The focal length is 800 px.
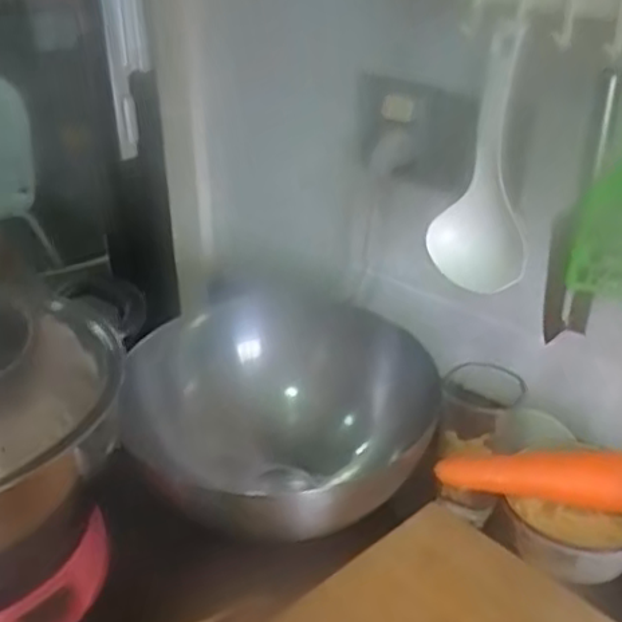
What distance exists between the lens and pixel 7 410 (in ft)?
1.616

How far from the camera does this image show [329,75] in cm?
86.5

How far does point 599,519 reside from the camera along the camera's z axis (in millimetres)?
614

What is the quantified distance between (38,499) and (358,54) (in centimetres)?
55.7

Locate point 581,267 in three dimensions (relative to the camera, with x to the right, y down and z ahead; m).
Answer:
(0.185, -0.030, 0.543)

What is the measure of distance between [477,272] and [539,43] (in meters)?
0.178

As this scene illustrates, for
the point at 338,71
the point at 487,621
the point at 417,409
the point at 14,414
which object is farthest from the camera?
the point at 338,71

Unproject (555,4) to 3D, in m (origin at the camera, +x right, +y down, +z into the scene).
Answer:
(0.154, -0.192, 0.503)

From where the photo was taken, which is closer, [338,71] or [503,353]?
[503,353]

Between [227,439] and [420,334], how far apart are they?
0.231 m

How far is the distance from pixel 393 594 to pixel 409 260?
30.9 cm

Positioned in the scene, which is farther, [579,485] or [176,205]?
[176,205]

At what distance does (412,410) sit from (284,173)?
35.6 centimetres

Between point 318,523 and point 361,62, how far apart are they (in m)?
0.507

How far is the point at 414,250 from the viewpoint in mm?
748

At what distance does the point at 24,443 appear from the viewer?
48.8 cm

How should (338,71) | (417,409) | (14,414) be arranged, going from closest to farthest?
(14,414), (417,409), (338,71)

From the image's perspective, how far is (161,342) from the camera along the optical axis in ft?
2.372

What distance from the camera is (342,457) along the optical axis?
2.277 ft

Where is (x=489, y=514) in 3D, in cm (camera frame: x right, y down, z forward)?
(15.4, 17.5, 68.2)

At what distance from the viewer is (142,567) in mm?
720

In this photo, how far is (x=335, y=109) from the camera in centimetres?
89.6

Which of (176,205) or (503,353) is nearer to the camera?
(503,353)
